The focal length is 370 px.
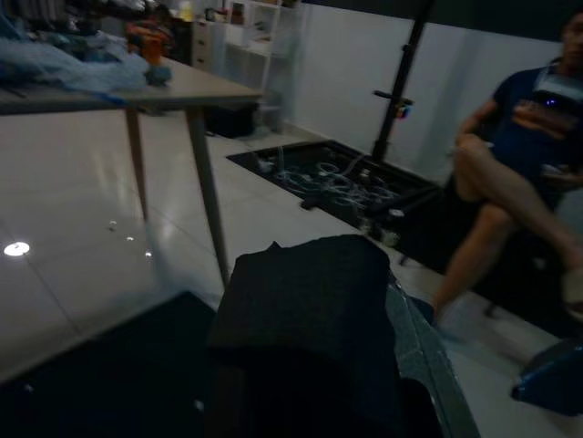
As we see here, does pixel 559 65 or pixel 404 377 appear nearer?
pixel 404 377

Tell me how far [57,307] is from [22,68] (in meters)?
0.781

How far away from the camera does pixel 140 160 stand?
1.427m

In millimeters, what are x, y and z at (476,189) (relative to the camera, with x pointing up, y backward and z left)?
(91, -1203, -596)

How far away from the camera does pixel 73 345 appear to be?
1043mm

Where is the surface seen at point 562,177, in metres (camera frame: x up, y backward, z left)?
(0.136, -1.264, -0.923)

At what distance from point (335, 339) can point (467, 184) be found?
4.361ft

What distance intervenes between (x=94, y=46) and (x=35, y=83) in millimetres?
188

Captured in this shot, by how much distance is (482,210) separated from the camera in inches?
46.18

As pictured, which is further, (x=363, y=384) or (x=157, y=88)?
(x=157, y=88)

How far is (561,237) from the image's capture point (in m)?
1.039

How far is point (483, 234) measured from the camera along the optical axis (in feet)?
3.751

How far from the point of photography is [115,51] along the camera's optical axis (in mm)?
849

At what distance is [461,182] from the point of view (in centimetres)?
128.5

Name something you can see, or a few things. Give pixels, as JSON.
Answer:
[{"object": "seated person", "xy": [520, 154]}]

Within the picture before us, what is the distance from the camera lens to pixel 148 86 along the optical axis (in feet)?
2.744

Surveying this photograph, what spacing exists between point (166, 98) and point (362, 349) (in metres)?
0.822

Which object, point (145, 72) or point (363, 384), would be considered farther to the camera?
point (145, 72)
